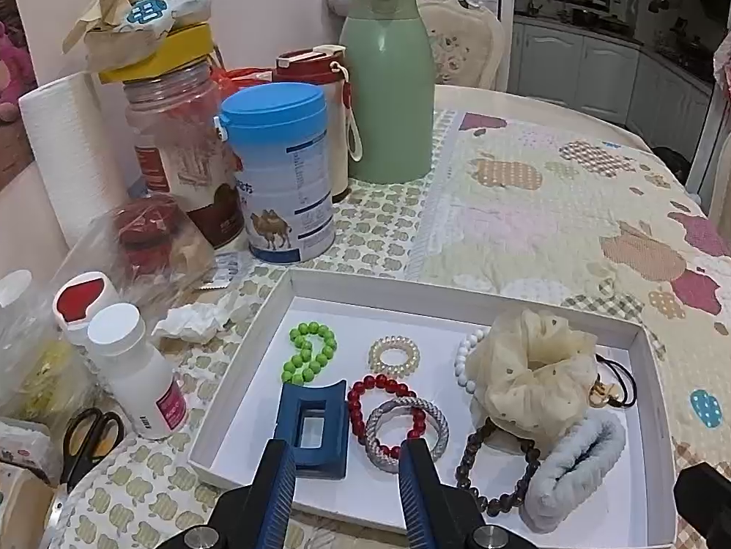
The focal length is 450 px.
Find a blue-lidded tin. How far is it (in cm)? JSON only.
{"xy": [276, 124], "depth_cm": 36.2}
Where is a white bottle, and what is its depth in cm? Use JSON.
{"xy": [138, 375], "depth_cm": 28.9}
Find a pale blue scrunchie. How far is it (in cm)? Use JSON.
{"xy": [569, 474], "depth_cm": 24.9}
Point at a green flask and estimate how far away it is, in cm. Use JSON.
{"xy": [386, 41], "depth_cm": 45.0}
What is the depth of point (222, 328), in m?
0.383
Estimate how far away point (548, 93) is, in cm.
270.1
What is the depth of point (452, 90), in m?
0.882
